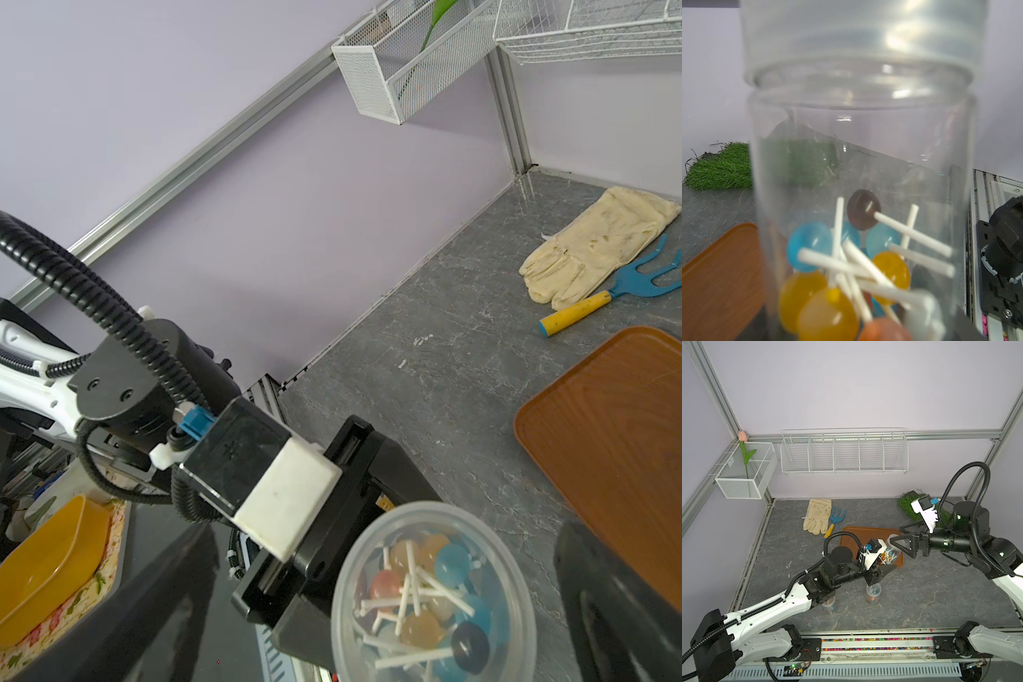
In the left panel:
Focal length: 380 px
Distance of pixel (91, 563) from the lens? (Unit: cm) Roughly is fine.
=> 75cm
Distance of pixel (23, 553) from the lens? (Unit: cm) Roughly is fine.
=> 84cm
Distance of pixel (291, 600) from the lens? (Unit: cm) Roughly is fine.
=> 18cm
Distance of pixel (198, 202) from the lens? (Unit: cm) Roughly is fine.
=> 64cm
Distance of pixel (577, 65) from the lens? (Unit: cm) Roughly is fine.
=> 58cm
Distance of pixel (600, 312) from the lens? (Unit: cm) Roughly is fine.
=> 50cm
